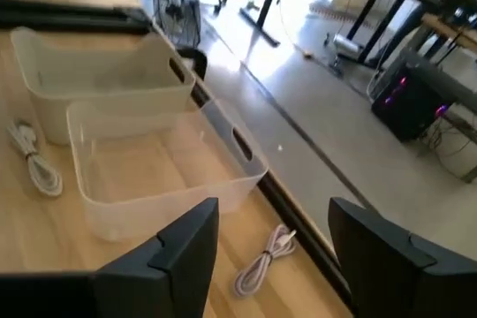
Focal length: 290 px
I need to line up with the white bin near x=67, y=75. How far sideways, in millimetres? left by 277 millimetres
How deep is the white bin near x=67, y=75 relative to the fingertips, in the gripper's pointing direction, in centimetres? 33.0 centimetres
